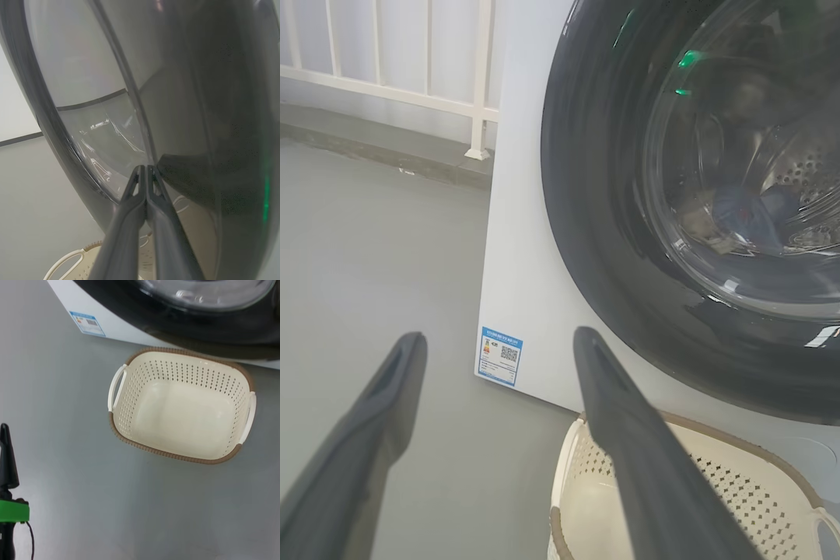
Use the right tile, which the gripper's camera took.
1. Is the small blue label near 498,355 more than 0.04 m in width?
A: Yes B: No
A
